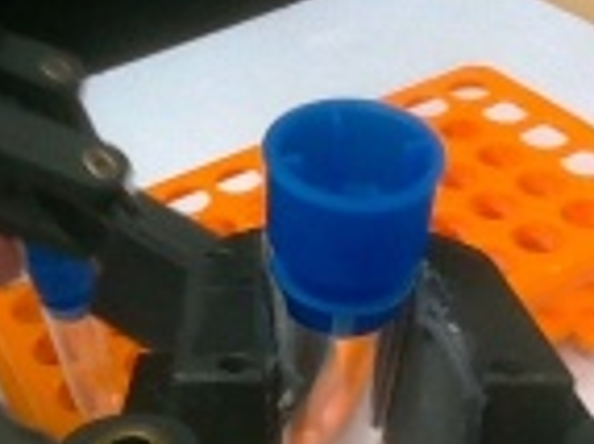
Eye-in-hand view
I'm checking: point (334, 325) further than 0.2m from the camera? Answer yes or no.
no
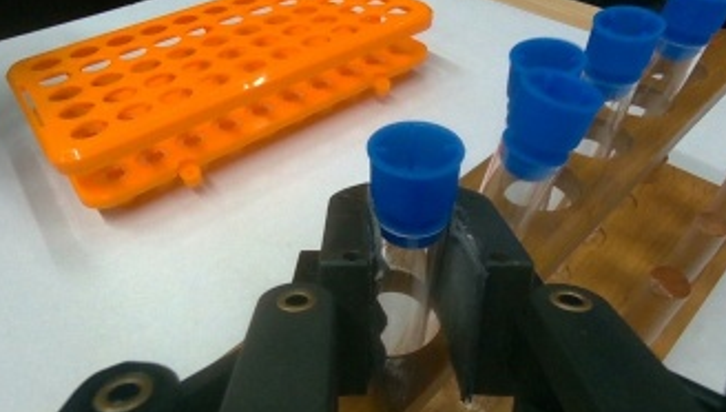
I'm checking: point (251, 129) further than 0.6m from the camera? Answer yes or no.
no
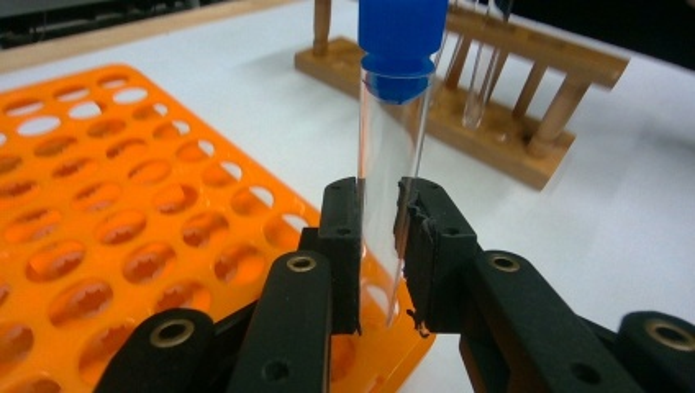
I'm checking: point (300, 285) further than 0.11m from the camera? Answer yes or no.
no
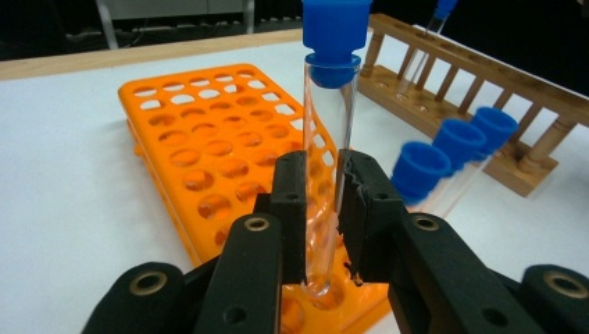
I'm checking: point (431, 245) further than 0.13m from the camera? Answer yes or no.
no
